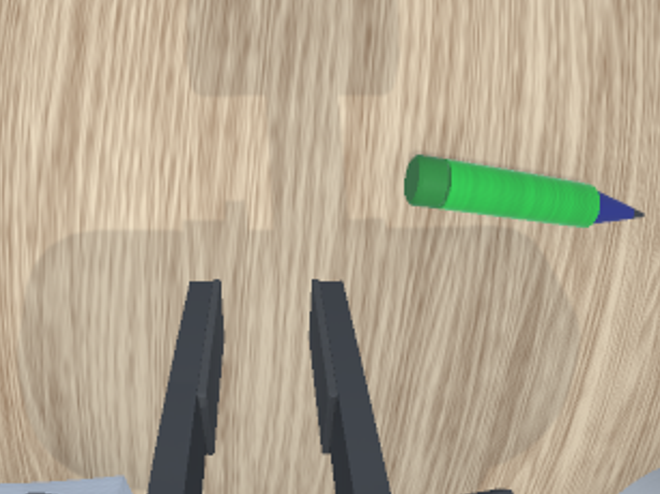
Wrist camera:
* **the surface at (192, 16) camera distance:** 12.3 cm
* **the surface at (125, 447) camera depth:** 14.8 cm
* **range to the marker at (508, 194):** 13.4 cm
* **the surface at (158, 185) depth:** 13.2 cm
